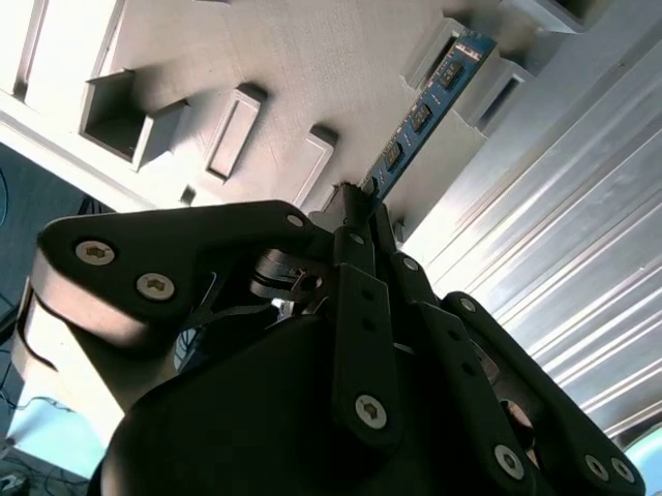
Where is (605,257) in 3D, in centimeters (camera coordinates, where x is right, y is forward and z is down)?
(18.2, 26.8, 0.9)

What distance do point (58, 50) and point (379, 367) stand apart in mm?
273

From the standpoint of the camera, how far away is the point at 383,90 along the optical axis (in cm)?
22.6

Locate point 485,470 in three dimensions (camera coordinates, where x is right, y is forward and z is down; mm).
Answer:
(25, 65, 36)

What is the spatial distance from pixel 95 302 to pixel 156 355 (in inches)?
0.59

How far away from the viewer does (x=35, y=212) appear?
1321 mm

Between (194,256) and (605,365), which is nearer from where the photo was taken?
(194,256)

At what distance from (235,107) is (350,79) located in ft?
0.216

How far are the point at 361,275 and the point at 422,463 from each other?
0.045 m

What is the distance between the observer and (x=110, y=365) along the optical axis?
0.233 ft

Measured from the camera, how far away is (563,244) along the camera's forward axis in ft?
0.872

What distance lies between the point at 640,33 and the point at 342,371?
240 mm

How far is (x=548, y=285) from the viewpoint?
0.283 m

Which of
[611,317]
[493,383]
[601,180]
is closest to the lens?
[493,383]

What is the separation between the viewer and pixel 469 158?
240 mm

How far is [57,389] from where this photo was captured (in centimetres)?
8.5

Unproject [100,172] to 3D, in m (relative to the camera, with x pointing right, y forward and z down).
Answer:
(-0.158, 0.280, -0.050)

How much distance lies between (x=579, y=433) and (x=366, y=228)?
0.263 feet

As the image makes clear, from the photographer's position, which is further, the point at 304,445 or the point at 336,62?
the point at 336,62

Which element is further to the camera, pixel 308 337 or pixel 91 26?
pixel 91 26

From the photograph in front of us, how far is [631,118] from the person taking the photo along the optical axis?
0.224 m

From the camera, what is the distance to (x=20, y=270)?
1.476 meters

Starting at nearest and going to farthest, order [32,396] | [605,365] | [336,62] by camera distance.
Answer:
[336,62] < [605,365] < [32,396]
